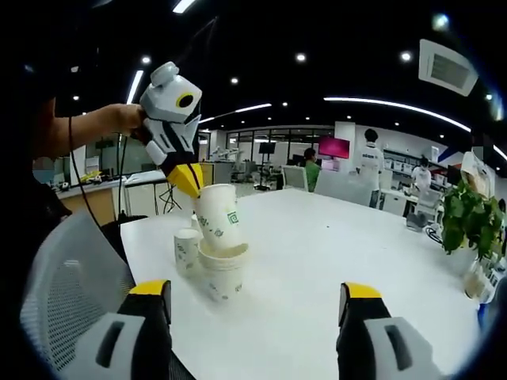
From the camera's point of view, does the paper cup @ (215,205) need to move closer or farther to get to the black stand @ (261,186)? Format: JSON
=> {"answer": "farther"}
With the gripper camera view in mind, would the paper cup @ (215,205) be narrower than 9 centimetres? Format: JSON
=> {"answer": true}
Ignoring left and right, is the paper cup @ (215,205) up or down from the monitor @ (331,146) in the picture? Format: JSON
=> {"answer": "down"}
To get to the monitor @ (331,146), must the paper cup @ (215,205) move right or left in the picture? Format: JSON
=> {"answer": "right"}
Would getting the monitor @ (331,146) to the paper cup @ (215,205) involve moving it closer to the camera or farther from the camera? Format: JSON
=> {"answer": "closer"}
